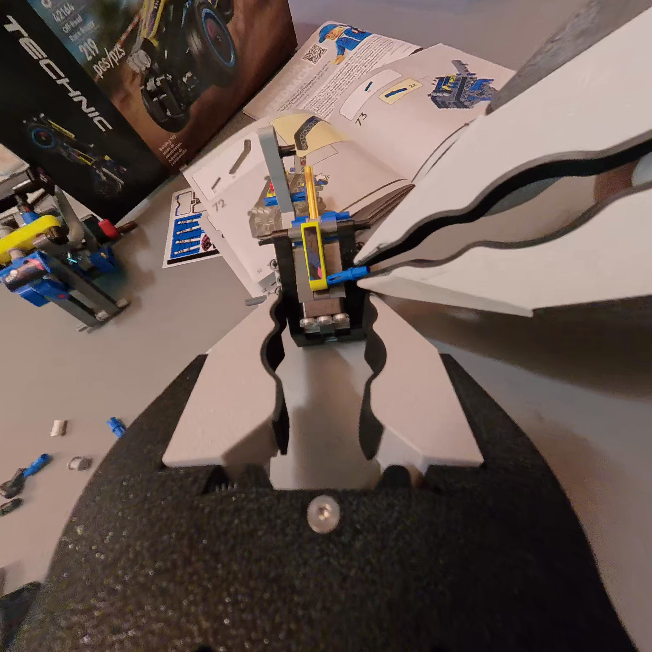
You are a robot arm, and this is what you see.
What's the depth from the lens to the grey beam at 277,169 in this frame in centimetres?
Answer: 13.4 centimeters
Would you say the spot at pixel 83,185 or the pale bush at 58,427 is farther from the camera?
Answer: the spot at pixel 83,185
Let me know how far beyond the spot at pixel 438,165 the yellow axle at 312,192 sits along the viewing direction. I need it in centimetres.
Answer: 5.0 centimeters
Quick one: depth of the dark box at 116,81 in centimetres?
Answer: 18.7 centimeters
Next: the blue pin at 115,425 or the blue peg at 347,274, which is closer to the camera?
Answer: the blue peg
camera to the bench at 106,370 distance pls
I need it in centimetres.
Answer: 19.1 centimeters
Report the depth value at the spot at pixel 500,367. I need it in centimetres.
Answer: 14.1 centimeters
